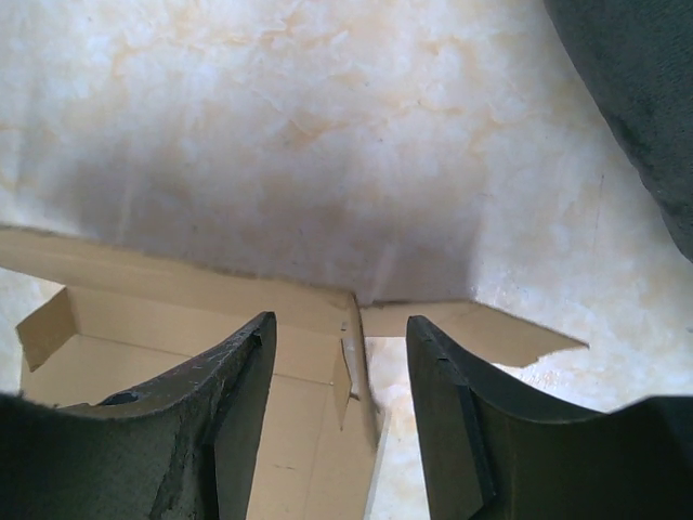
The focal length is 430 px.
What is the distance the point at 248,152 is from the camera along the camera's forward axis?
0.399 meters

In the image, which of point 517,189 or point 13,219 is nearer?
point 517,189

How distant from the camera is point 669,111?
22.1 cm

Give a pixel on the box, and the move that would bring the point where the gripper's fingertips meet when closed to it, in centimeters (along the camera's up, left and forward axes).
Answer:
(162, 303), offset (-2.0, 17.6, 26.6)

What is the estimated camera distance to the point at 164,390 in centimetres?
7.5

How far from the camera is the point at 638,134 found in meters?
0.254

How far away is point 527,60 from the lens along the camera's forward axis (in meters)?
0.356

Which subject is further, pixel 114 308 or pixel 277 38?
pixel 114 308

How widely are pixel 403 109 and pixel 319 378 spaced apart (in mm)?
262

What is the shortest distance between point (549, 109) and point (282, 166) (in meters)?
0.239

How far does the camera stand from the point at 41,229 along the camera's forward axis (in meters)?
0.440

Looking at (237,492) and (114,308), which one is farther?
(114,308)

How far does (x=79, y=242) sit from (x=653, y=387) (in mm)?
567

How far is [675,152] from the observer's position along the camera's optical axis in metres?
0.236

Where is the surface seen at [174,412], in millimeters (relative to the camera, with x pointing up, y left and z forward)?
(-22, 25, 63)

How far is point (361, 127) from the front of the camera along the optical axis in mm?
382

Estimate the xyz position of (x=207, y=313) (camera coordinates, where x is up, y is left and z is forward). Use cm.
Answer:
(-4.9, 13.6, 41.4)

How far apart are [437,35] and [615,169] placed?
19.0 cm
